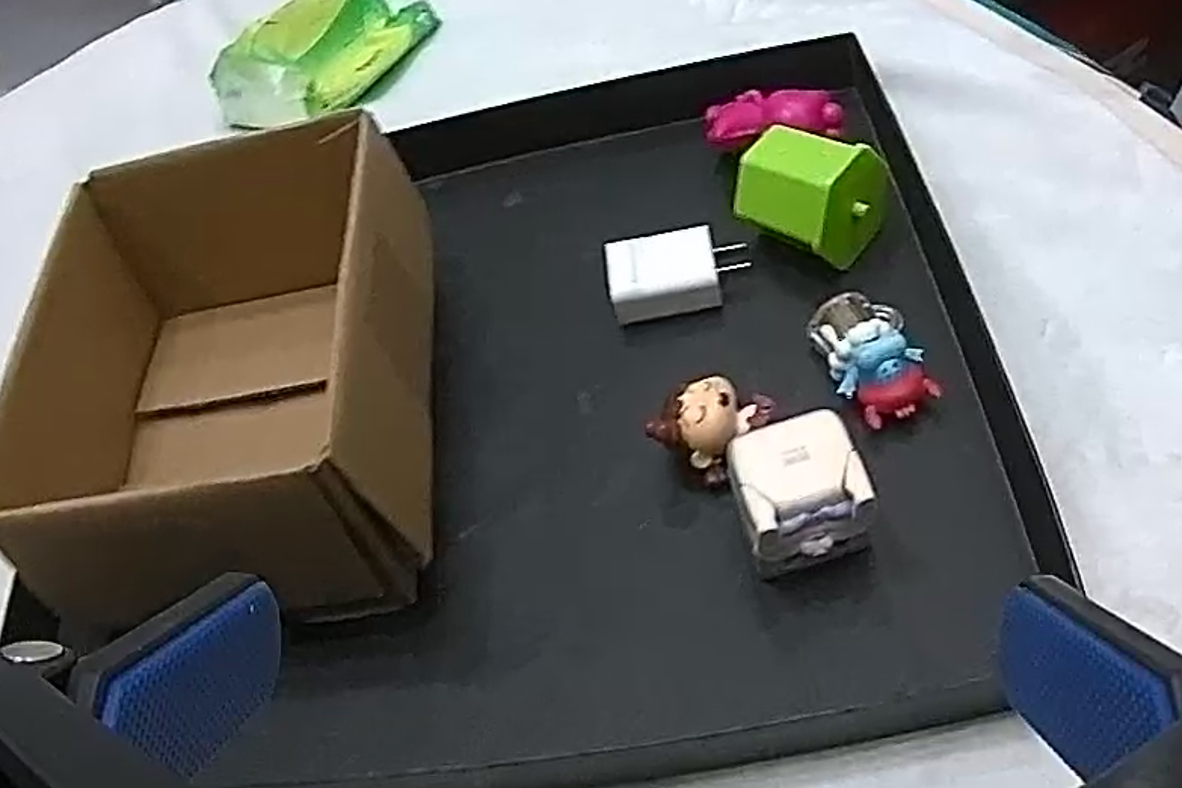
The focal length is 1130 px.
- Panning which way, right or left, would be a mistake if you want the cube toy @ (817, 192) centred in the shot?
- left
- If the cube toy were slid sideways to the farther side edge of the photo, which edge would it reach, left or right?
- left
